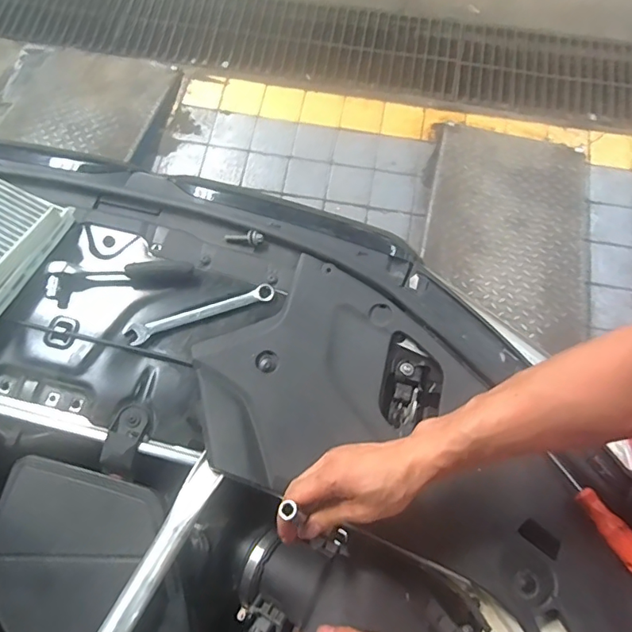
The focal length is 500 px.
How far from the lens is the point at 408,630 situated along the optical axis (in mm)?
522

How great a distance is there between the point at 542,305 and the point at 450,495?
3.502ft

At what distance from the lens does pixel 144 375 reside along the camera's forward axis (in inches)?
25.87

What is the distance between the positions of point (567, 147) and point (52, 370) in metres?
1.821

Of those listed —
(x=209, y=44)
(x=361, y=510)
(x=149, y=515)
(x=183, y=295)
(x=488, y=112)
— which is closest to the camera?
(x=361, y=510)

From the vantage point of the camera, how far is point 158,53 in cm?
217.8

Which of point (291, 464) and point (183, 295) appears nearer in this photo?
point (291, 464)

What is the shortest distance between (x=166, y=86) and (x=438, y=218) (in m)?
1.147

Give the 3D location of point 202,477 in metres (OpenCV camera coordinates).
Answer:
(-0.135, 0.192, 0.593)

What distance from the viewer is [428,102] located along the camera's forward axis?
1939mm

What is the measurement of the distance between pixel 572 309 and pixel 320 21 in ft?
5.229

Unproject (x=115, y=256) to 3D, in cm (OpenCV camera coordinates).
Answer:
(-28.8, -8.5, 71.6)

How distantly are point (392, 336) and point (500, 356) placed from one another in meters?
0.149

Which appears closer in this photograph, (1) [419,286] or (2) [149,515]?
(2) [149,515]

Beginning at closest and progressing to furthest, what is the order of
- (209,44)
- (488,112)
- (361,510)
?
(361,510) → (488,112) → (209,44)

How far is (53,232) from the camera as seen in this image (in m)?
0.705

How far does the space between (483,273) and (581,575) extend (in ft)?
3.540

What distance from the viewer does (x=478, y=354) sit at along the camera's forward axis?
674 millimetres

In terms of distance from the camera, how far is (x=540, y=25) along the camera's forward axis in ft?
7.049

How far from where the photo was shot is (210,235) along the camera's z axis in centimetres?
73.7

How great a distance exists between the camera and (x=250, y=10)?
7.223 feet

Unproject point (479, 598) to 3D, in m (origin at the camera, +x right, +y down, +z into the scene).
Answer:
(0.192, 0.331, 0.585)

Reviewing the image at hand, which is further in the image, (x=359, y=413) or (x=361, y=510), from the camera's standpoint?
(x=359, y=413)
